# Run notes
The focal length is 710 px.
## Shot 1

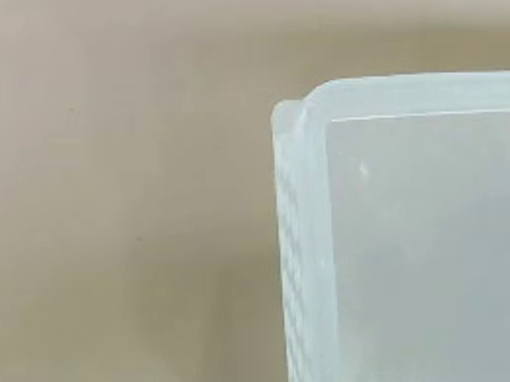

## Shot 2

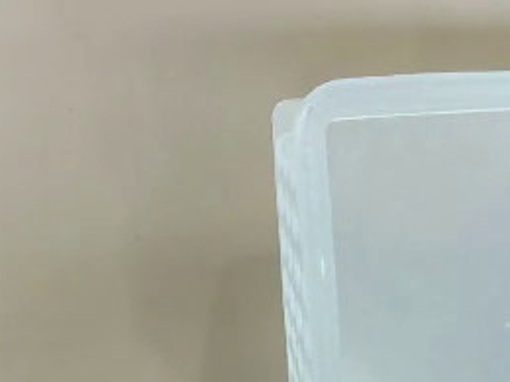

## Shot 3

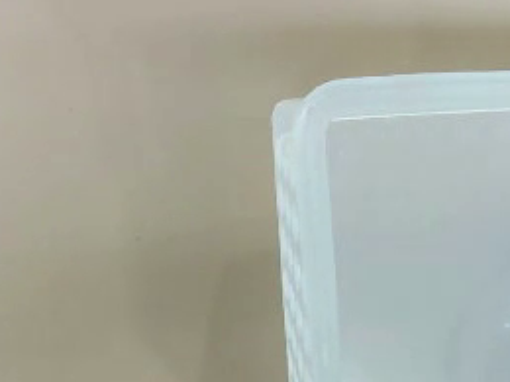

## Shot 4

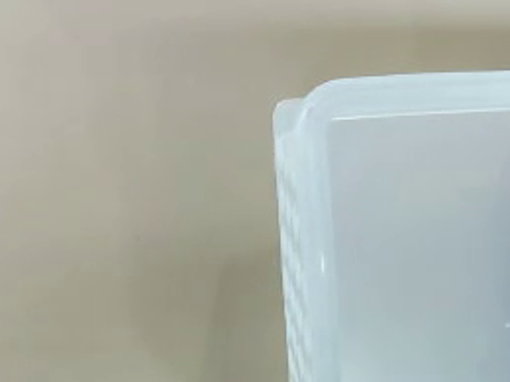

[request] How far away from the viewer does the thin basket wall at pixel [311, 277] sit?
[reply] 165 mm
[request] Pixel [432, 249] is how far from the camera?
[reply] 223 mm
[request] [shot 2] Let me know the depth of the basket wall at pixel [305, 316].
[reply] 143 mm
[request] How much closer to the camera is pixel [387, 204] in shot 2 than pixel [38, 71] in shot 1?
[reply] 37 mm
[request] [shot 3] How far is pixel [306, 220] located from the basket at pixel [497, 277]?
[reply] 111 mm
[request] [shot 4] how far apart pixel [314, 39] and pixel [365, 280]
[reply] 84 mm
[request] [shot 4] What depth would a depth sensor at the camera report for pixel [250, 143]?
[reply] 250 mm
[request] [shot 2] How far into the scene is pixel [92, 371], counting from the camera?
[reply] 273 mm
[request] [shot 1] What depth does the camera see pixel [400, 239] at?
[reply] 223 mm
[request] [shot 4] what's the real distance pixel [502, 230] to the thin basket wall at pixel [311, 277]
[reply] 92 mm
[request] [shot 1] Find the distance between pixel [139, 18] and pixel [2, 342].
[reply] 138 mm
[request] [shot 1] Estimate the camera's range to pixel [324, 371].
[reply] 142 mm
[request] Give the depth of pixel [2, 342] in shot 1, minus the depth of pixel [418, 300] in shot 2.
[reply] 53 mm
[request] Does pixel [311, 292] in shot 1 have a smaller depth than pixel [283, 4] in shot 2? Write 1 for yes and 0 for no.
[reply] 1
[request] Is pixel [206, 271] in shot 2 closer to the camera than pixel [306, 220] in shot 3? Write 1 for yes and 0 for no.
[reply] 0
